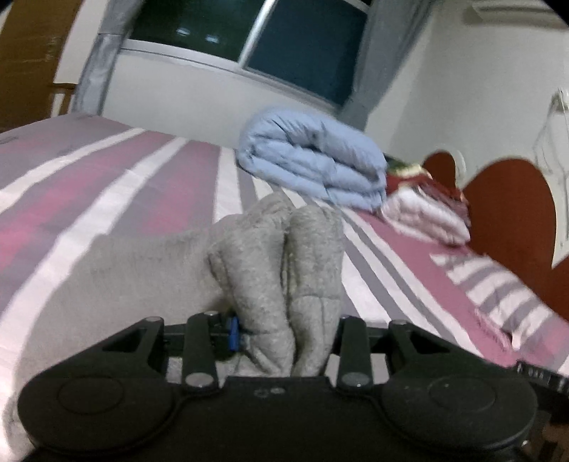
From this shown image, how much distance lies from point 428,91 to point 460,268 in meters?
1.521

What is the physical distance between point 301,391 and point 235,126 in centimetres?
172.5

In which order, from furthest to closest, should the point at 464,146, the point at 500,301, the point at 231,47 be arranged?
the point at 231,47 > the point at 464,146 > the point at 500,301

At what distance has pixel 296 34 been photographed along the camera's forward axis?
139.3cm

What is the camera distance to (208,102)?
1452 mm

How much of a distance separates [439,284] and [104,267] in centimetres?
70.9

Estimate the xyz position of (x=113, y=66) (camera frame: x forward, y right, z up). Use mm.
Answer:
(1112, -1019, 1082)

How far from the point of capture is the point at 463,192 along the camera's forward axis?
1.133 m

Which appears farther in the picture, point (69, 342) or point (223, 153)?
point (223, 153)

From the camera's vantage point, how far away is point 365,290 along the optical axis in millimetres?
411

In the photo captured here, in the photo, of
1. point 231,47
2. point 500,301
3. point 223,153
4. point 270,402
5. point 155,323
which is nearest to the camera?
point 270,402

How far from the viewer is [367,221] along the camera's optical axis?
846 millimetres

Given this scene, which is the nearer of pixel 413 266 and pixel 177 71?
pixel 413 266

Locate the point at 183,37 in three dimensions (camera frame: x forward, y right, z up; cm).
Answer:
(122.9, -60.8, 130.8)

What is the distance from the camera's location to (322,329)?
108 millimetres

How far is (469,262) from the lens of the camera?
74.8cm

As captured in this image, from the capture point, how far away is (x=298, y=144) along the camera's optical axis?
0.819 m

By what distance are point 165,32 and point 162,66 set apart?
0.263 meters

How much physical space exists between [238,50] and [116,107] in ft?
2.831

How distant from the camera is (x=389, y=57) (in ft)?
4.720

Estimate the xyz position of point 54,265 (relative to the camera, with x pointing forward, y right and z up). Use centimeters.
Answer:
(20.2, -23.6, -2.5)

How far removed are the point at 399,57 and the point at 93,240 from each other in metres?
2.142

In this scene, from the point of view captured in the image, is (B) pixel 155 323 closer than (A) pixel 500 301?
Yes
